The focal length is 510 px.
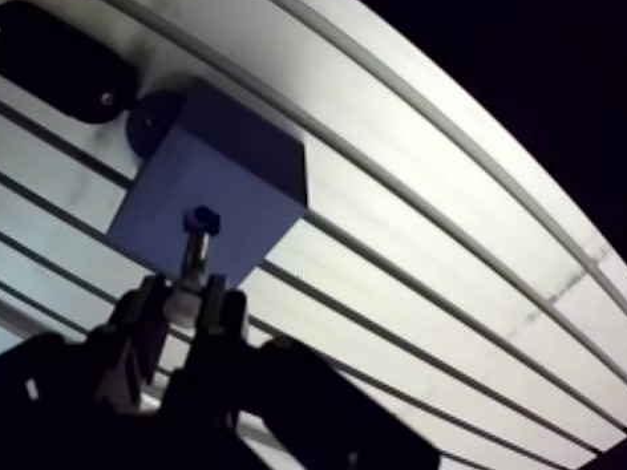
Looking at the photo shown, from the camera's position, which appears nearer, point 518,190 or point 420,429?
point 518,190

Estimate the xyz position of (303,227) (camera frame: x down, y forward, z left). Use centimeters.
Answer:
(-0.5, 33.2, 0.6)

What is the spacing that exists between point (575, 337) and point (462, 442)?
17.2 centimetres

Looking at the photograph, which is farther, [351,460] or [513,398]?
[513,398]

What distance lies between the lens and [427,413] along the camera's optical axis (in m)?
0.460

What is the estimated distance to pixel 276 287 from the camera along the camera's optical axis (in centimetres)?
36.1

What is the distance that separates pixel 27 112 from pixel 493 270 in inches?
13.32

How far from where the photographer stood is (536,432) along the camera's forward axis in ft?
1.630

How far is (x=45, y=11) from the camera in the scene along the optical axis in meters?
0.239

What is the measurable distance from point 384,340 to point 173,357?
0.566ft

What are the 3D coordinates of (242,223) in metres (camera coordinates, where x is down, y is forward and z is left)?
(-0.005, 0.244, 0.034)

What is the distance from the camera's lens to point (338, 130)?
0.293m

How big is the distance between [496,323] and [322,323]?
14.2 centimetres

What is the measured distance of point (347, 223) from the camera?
33.1 centimetres

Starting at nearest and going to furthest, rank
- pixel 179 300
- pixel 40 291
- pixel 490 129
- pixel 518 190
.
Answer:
pixel 179 300 → pixel 490 129 → pixel 518 190 → pixel 40 291

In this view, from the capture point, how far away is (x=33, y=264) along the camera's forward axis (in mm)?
343

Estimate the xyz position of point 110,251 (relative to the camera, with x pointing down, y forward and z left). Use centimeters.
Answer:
(1.1, 33.8, 14.2)

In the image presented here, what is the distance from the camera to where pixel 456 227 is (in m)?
0.344

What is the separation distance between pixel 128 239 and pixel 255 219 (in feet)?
0.217

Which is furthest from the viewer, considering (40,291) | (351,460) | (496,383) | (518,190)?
(496,383)

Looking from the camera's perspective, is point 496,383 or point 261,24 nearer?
point 261,24

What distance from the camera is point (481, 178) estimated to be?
0.314 m

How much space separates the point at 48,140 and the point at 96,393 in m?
0.245
